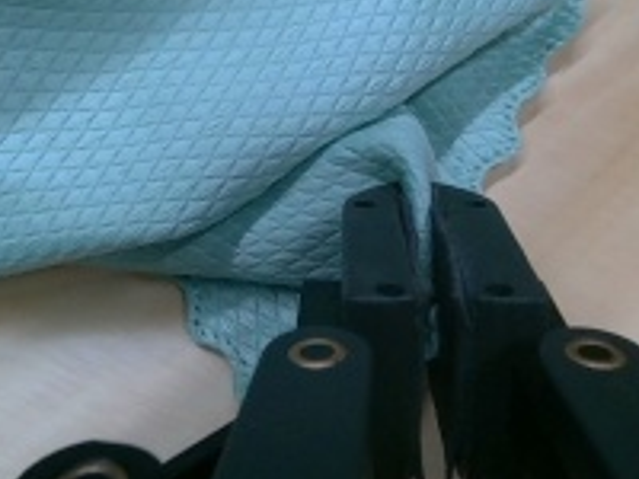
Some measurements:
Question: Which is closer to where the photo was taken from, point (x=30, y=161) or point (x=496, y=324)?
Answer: point (x=496, y=324)

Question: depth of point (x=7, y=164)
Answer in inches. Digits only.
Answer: 4.2

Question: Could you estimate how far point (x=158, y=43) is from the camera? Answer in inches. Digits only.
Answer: 4.4

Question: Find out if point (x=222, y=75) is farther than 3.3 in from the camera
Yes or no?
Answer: Yes

